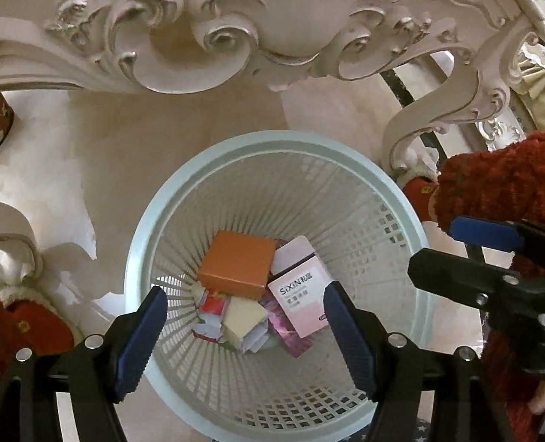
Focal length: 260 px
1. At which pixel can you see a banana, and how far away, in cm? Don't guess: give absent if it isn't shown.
absent
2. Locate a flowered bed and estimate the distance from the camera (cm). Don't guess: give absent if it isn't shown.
absent
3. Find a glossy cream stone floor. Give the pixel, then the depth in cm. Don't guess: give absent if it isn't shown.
<52, 152>, 36.2 cm
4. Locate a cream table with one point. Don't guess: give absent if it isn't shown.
<175, 11>
